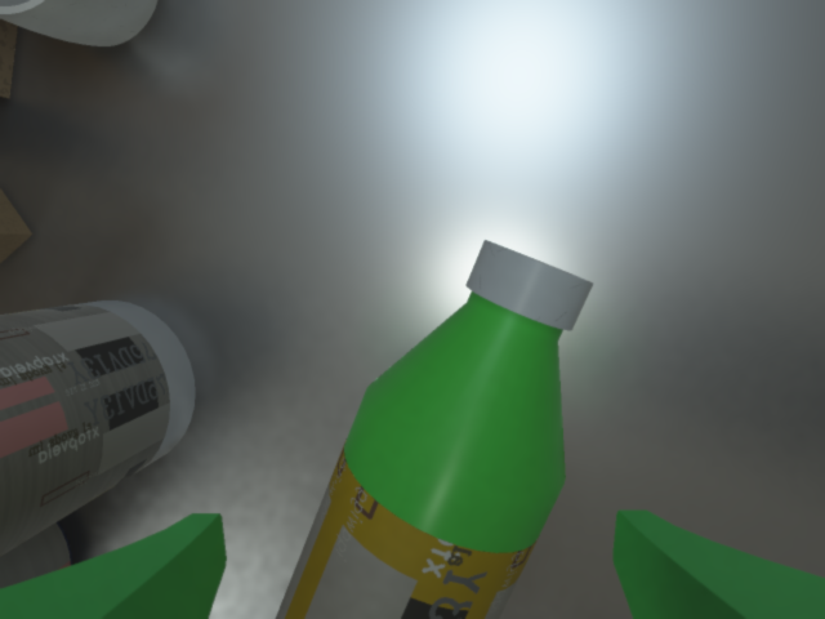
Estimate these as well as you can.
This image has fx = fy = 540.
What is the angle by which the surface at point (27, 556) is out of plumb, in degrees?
0°
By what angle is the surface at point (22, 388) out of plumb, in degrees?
0°
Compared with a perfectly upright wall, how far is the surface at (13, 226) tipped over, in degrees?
0°
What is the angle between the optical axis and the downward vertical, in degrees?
12°
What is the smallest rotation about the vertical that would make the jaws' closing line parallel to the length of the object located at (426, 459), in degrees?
68°
